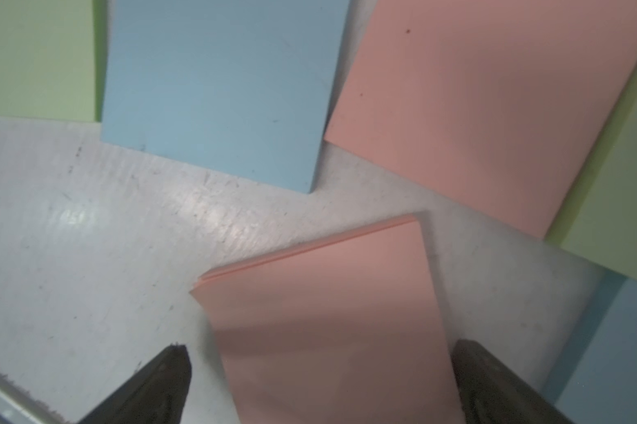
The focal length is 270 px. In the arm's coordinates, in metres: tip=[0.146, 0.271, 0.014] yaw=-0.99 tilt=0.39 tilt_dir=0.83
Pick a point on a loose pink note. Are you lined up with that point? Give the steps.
Loose pink note: pixel (327, 323)
Where the gripper would land: (309, 351)
Gap right in the picture ≈ 0.007 m
Gap up in the picture ≈ 0.010 m
Picture right, in the arm's axes = (cos(yaw), sin(yaw)) = (cos(-0.99), sin(-0.99)) = (0.549, -0.836)
Picture up, in the arm's axes = (-sin(yaw), cos(yaw)) = (0.836, 0.549)
Move = gap right × picture right + gap up × picture up = 0.007 × (0.549, -0.836) + 0.010 × (0.836, 0.549) = (0.012, 0.000) m
New position = tip + move = (0.146, 0.271) + (0.012, 0.000) = (0.158, 0.271) m
Distance to move = √(0.012² + 0.000²) = 0.012 m
Lined up (within 0.02 m)? 0.012 < 0.02, so yes
